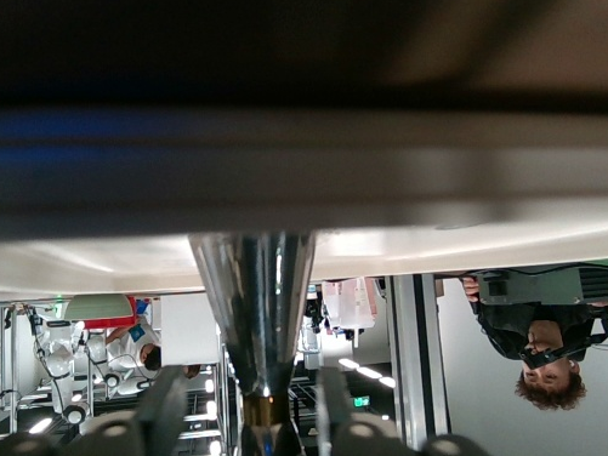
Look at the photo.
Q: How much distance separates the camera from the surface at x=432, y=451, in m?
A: ~0.108 m
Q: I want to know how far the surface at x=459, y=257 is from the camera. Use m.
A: ~0.271 m
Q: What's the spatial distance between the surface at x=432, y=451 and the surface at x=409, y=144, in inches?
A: ~3.5 in
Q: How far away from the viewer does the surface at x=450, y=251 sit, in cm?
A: ~25.5 cm
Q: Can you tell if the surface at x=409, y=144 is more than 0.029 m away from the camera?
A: yes
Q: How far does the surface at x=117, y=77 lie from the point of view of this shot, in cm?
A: ~3.9 cm
